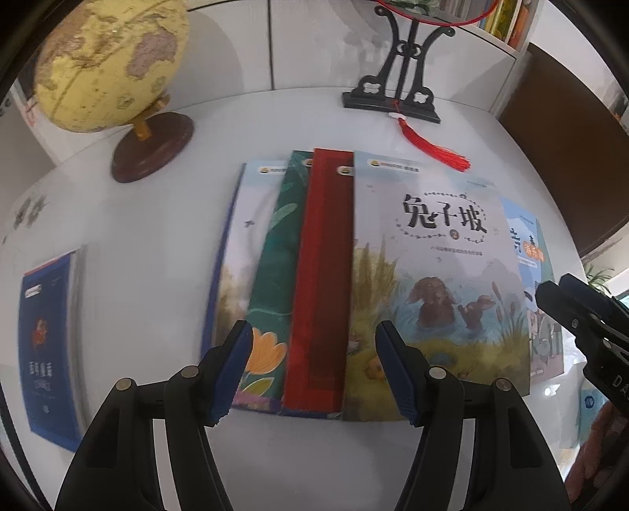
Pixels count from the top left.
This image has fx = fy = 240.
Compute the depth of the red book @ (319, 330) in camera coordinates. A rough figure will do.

~0.15 meters

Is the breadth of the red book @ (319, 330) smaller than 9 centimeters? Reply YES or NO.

YES

